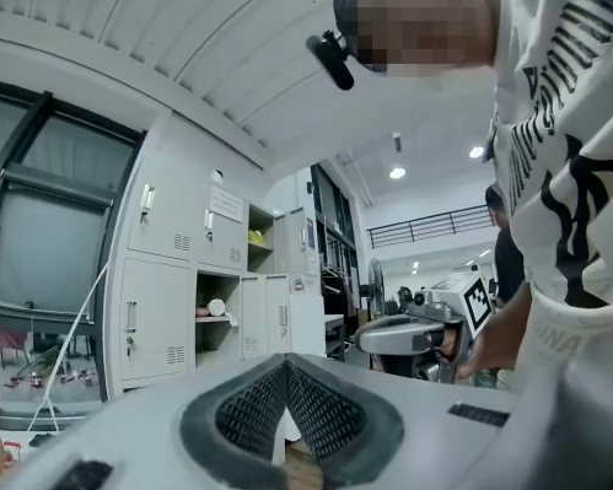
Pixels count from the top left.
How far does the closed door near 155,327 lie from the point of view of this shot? ~0.49 meters.
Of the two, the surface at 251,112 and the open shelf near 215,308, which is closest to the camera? The open shelf near 215,308.
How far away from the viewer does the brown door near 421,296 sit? Can't see any brown door.
